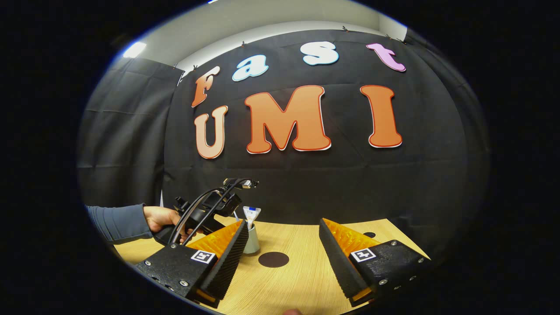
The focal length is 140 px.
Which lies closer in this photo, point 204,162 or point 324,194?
point 324,194

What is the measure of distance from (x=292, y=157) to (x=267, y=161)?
4.42 inches

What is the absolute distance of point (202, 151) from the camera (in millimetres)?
724

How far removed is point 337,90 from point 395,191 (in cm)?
51.7

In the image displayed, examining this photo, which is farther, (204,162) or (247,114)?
(204,162)

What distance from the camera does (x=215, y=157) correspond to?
2.259ft

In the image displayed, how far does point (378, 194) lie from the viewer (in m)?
0.441

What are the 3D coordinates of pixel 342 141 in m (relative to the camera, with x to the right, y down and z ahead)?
(0.222, -0.082, 0.473)

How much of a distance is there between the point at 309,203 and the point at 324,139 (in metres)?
0.293

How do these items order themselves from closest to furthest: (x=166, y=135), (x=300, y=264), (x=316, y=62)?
(x=300, y=264)
(x=316, y=62)
(x=166, y=135)

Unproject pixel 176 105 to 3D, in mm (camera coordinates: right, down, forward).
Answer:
(-832, -506, 778)

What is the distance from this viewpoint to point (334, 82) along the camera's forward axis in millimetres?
455

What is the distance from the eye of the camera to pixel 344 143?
470 mm

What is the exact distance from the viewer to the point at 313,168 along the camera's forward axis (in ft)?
1.714

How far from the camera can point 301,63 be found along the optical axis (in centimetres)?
49.7

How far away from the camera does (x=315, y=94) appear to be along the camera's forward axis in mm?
486

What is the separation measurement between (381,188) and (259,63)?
2.930 feet

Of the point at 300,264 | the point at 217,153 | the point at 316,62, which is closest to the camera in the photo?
the point at 300,264

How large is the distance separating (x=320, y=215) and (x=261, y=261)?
1.078 feet

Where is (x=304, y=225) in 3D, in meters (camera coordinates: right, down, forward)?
(0.100, 0.317, 0.550)

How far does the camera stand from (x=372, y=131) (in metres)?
0.426

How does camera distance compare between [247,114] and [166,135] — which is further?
[166,135]

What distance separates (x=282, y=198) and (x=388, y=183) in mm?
446
